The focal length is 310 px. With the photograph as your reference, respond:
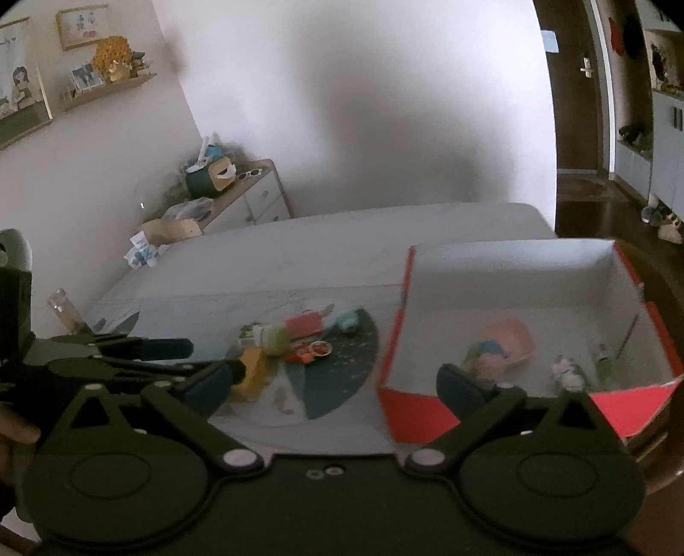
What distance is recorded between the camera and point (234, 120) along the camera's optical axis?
3.786 ft

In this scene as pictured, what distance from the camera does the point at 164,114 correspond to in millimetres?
1008

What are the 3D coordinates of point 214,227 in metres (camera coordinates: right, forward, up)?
(-0.381, 0.938, 0.209)

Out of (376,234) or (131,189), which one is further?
(131,189)

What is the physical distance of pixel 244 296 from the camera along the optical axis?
546 millimetres

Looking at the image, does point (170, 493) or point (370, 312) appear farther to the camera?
point (370, 312)

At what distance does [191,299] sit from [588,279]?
0.667m

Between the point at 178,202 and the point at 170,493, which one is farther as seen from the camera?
the point at 178,202

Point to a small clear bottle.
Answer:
(64, 308)

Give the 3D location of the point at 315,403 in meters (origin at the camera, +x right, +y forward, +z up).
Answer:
(-0.023, 0.336, -0.121)

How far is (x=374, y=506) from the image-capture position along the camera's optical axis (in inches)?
1.74

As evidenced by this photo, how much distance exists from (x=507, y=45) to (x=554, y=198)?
632 mm

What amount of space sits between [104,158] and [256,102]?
633 millimetres

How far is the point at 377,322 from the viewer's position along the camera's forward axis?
0.407 meters

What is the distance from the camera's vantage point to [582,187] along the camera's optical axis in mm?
1723

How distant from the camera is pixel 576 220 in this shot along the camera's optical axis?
5.046 ft

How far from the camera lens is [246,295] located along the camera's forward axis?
0.547 m

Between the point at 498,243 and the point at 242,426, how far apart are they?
0.353 meters
